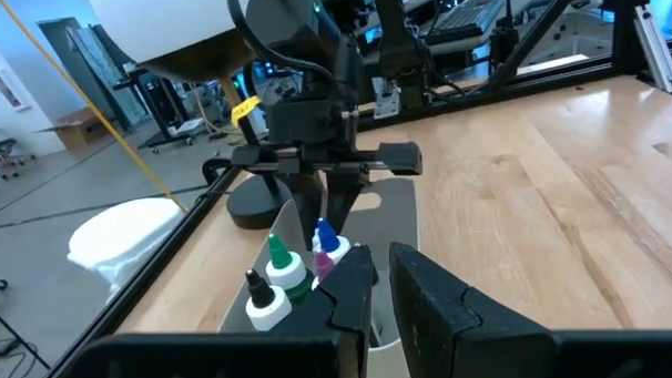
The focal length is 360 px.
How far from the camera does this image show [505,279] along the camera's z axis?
318 millimetres

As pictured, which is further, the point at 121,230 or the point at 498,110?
the point at 121,230

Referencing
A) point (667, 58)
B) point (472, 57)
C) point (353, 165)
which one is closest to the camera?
point (353, 165)

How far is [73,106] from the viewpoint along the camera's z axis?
5.792m

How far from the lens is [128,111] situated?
5.467m

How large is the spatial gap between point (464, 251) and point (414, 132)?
34.3 cm

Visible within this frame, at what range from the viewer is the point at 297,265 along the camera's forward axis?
0.262m

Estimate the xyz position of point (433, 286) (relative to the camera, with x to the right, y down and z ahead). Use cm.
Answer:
(2.0, 2.0, 7.4)

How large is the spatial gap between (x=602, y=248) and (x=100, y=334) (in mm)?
524

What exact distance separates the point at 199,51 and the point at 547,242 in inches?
16.39

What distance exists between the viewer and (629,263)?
0.964ft

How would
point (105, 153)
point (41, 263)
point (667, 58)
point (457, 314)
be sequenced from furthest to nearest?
1. point (105, 153)
2. point (41, 263)
3. point (667, 58)
4. point (457, 314)

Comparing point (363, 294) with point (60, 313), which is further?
point (60, 313)

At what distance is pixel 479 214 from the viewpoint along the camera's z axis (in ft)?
1.338

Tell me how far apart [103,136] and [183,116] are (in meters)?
1.927

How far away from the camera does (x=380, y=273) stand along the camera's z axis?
0.369 metres

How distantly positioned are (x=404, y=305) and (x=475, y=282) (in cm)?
27.0

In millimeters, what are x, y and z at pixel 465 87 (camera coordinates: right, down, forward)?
(267, -210, 734)

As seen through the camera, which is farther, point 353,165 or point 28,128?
point 28,128

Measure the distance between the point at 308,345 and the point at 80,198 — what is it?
15.248ft

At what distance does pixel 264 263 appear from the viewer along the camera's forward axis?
0.322m

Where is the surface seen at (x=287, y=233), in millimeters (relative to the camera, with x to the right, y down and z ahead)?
(-50, 46, 373)

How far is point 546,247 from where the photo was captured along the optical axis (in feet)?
1.103
